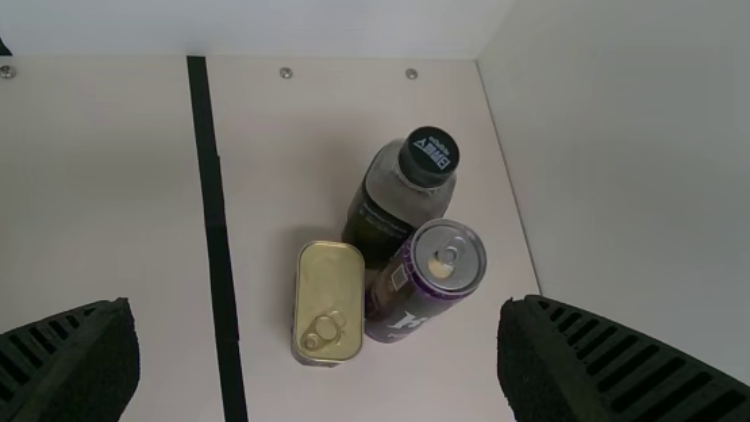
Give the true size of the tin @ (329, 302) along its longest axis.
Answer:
Approx. 103 millimeters
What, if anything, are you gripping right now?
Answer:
Nothing, the gripper is empty
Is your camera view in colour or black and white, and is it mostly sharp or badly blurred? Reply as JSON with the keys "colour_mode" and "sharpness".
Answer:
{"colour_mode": "colour", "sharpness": "mostly sharp"}
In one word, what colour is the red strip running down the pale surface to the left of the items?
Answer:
Black
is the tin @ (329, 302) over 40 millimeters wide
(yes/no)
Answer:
Yes
